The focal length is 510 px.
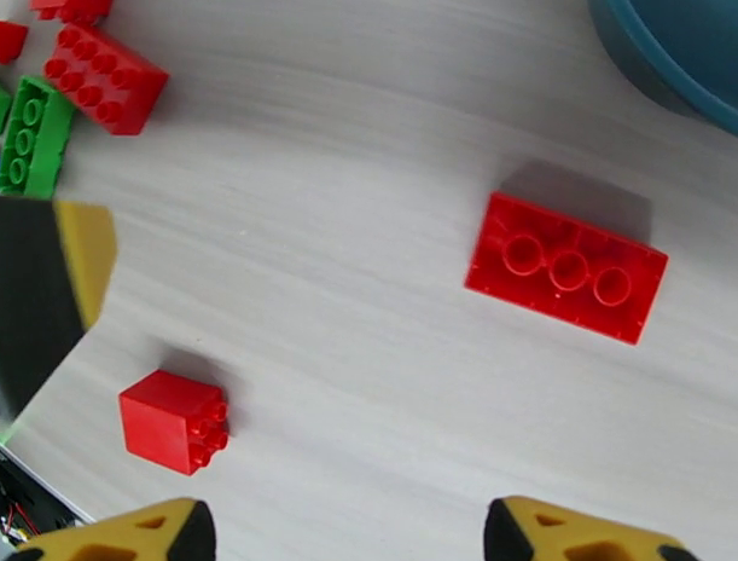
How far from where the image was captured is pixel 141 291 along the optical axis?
8.77 inches

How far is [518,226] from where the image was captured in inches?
5.99

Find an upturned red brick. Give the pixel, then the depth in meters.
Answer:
[567,266], 0.151 meters

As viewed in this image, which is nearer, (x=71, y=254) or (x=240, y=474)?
(x=71, y=254)

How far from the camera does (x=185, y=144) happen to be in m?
0.200

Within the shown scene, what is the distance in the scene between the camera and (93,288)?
0.409ft

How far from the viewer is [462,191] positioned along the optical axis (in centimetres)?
17.5

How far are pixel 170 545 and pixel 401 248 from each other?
0.135m

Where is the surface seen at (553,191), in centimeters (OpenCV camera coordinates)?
(6.4, -3.0, 16.7)

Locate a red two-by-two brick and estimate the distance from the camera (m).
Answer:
[174, 421], 0.195 m

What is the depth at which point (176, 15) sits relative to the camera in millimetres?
188

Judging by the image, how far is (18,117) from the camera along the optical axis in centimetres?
20.2

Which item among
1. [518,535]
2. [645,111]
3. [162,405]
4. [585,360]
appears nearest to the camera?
[518,535]

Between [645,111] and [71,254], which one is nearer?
[71,254]

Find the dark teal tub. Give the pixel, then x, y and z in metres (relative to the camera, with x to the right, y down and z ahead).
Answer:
(724, 9), at (0.131, -0.098, 0.127)

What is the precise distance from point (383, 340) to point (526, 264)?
2.61 inches

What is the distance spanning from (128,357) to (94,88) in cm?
13.2

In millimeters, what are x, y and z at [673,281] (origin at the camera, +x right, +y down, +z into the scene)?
(111, 1, 161)

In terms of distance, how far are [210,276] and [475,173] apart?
11.6cm

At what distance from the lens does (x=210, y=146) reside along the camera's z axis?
19.7 centimetres
